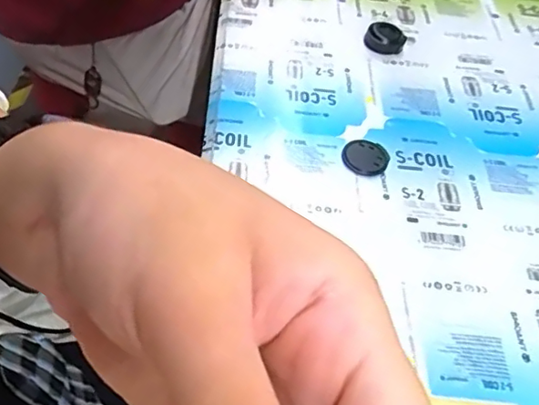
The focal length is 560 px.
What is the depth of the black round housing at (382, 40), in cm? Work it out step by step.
Edge pixels: (363, 38), (407, 38)
True size ≈ 3.4 cm
Size in pixels = 407 - 363 = 44 px
Depth = focal length × true size / size in pixels = 560 × 3.4 / 44 = 43.3 cm
